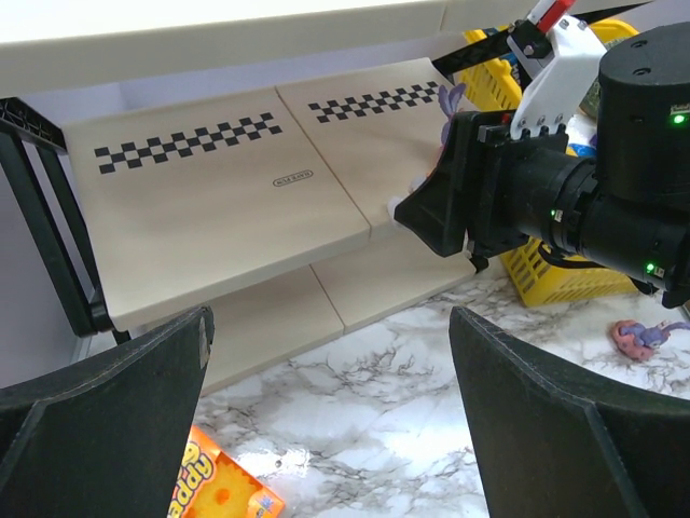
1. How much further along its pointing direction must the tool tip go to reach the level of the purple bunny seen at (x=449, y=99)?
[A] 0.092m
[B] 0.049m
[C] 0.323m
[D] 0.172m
[C] 0.323m
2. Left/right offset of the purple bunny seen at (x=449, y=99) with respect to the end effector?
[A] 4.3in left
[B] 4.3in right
[B] 4.3in right
